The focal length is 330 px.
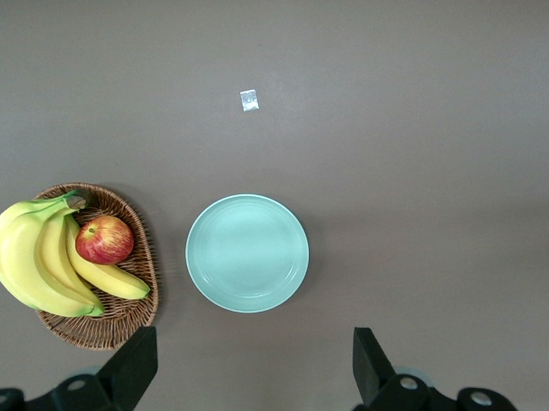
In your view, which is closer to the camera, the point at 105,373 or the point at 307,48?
the point at 105,373

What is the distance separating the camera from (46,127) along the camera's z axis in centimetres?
52.4

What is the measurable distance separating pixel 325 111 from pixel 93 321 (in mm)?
521

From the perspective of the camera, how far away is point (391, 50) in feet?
1.66

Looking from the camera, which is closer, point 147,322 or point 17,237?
point 17,237

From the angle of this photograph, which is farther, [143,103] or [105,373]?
[143,103]

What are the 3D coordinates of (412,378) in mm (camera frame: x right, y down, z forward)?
(43, 54, 105)

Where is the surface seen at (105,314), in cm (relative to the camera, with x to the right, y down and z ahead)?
(-29.3, 18.1, 56.4)

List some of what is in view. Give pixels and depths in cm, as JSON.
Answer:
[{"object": "brown wicker basket", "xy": [111, 322], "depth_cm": 56.4}, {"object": "red apple", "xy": [104, 239], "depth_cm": 47.6}, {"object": "small pale tag", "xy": [249, 98], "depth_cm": 51.7}, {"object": "pale mint plate", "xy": [247, 253], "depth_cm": 55.3}]

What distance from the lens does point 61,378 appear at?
59.6 cm

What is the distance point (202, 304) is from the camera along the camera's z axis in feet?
1.88

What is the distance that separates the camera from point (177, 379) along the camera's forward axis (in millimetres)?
597

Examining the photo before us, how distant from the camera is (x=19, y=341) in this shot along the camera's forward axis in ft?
1.91

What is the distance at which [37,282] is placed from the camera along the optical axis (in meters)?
0.45

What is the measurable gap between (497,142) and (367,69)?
24.0 cm

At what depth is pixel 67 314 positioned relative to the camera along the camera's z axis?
47.1 centimetres

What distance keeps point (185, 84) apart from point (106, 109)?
13.1 centimetres

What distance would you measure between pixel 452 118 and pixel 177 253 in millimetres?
496
